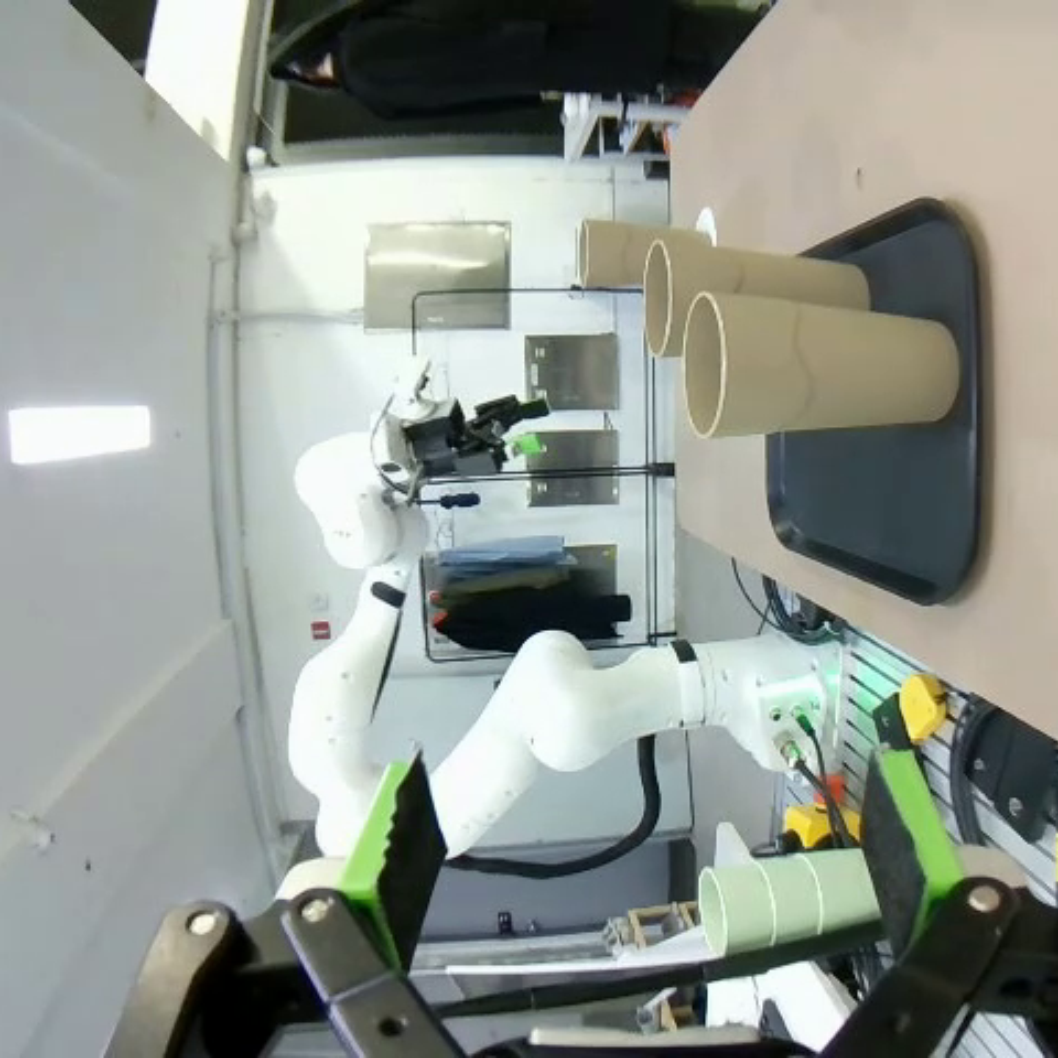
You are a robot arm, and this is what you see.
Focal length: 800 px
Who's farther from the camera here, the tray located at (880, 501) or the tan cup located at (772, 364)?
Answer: The tray
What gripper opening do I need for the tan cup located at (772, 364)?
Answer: 71 mm
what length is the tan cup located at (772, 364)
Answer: 171 mm
